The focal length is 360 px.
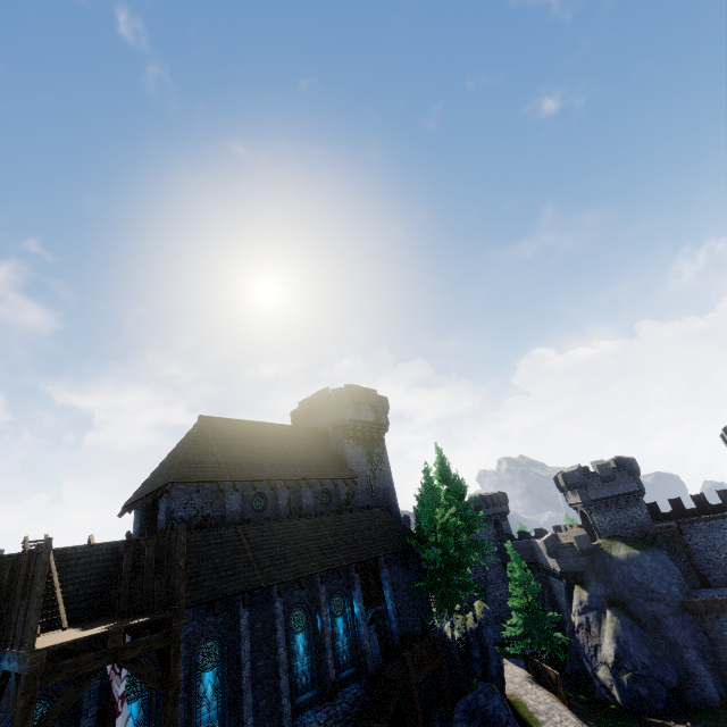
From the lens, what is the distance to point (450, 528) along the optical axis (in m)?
26.2

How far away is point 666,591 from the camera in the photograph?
98.4 feet

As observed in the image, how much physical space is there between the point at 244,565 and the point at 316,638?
591 centimetres

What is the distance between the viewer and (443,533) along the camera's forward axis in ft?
86.7

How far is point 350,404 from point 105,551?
2169cm

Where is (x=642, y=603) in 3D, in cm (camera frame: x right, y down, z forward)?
(2324, 2002, 3030)

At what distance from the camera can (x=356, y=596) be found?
74.4 ft

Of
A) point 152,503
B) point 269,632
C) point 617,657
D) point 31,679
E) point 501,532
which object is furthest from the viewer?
point 501,532

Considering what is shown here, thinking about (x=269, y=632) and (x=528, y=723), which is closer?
(x=269, y=632)

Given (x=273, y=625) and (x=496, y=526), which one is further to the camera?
(x=496, y=526)

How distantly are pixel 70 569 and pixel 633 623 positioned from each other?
39.1m

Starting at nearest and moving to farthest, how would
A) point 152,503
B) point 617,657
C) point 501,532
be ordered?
point 152,503 → point 617,657 → point 501,532

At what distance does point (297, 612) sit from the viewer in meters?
19.9

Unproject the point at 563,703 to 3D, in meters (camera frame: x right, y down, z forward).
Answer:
(15.42, 26.16, 27.95)

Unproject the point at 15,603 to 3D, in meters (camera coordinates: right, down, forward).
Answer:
(-9.17, 6.33, 9.57)

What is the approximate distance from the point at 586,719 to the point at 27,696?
35.3 meters

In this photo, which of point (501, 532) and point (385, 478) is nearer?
point (385, 478)

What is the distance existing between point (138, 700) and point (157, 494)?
9.14m

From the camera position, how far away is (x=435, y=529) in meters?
26.4

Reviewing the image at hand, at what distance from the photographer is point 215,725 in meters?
15.2

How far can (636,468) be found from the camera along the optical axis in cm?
3691

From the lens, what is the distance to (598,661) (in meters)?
30.3

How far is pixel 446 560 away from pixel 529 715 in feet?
43.7
